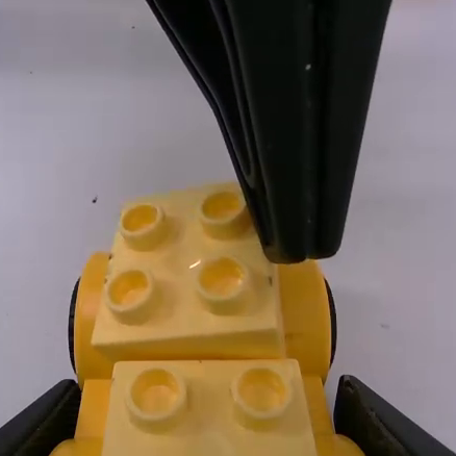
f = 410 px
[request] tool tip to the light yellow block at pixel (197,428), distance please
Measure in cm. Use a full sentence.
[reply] The light yellow block at pixel (197,428) lies roughly 3.2 cm from the fingertips.
